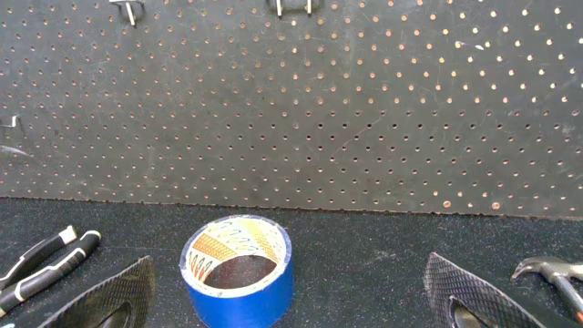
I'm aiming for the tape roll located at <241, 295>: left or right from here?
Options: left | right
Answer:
left
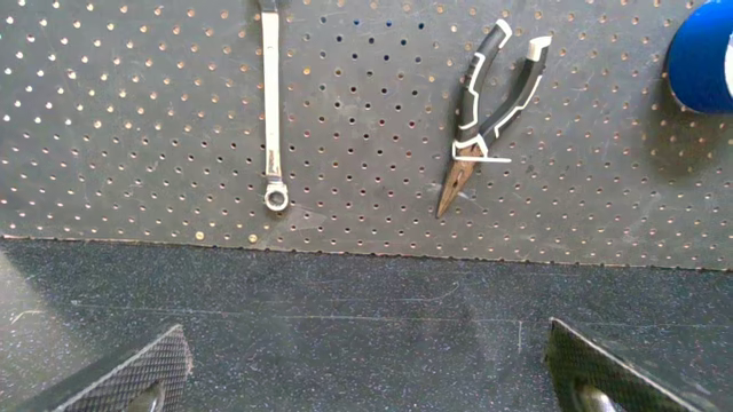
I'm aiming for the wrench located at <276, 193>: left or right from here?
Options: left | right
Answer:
left
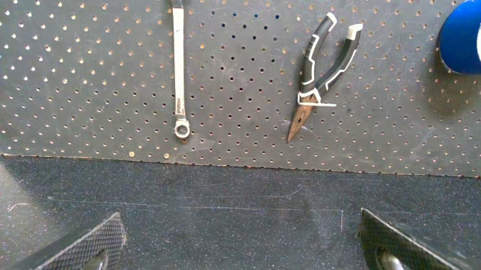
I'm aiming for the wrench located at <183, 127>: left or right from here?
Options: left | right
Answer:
left
